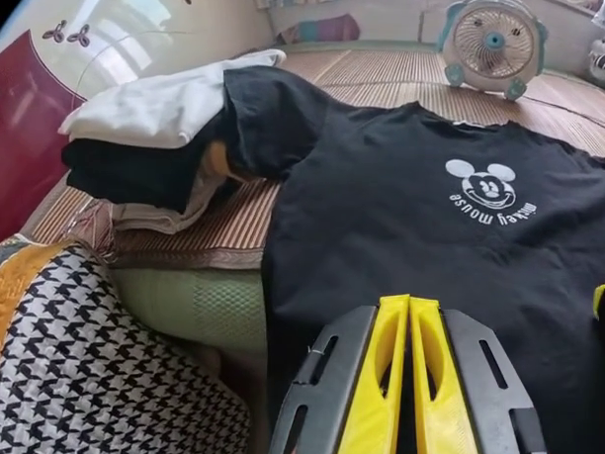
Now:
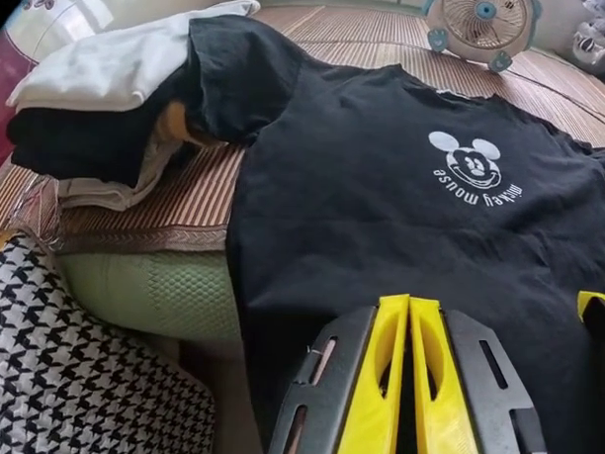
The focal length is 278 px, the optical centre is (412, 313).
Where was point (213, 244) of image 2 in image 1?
[251, 264]
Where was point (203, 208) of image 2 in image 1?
[243, 233]
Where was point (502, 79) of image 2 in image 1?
[519, 106]
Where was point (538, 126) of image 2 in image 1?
[554, 146]
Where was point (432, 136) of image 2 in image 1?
[448, 164]
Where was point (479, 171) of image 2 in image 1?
[494, 193]
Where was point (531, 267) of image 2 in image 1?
[546, 279]
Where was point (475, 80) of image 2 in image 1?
[491, 109]
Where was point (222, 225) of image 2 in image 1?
[260, 247]
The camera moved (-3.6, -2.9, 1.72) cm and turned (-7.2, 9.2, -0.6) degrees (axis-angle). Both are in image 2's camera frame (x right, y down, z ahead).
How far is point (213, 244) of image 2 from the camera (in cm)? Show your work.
In image 1: (251, 264)
Lens distortion: too large to triangulate
Depth ≈ 28.7 cm
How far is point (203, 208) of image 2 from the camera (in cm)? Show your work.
In image 1: (243, 233)
Lens distortion: too large to triangulate
Depth ≈ 29.7 cm
